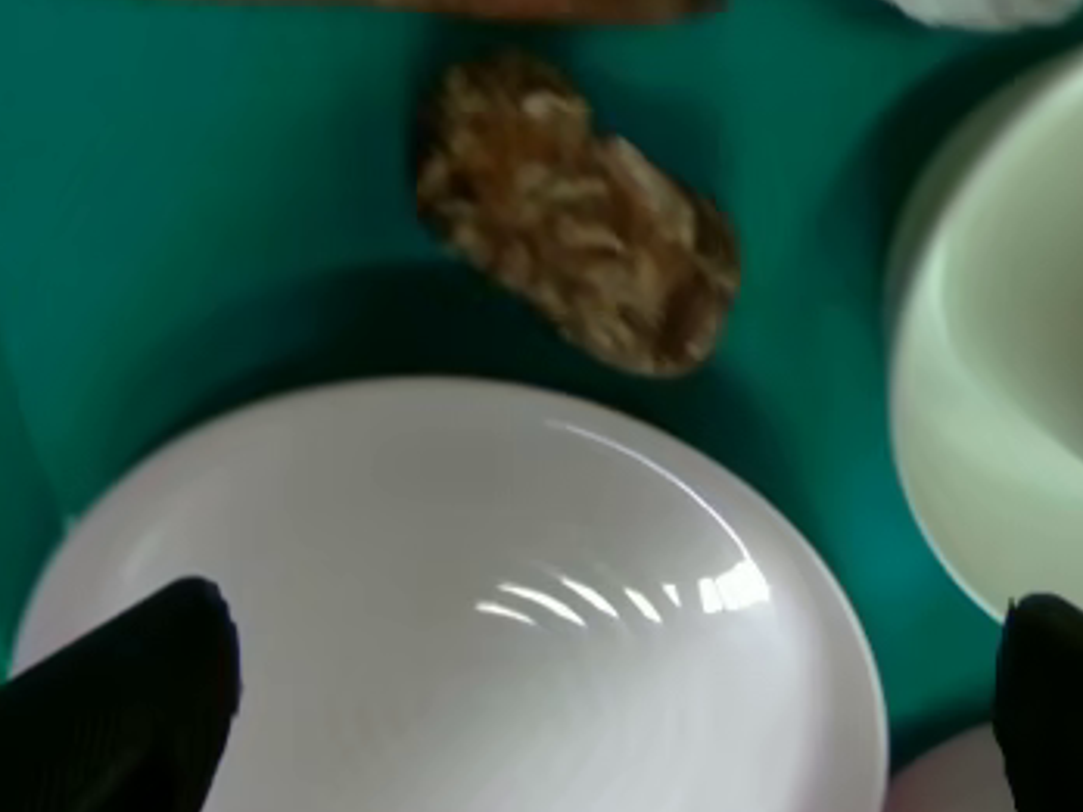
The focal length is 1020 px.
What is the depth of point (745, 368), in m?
0.212
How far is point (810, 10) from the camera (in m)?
0.190
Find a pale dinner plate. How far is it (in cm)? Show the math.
Location: (558, 651)
Endpoints: (32, 606), (848, 606)
Apparent span = 848 - 32 = 816 px
True span ~ 16.7 cm
Depth = focal length * true span / apparent span = 1020 * 16.7 / 816 = 20.9 cm
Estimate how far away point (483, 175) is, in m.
0.175
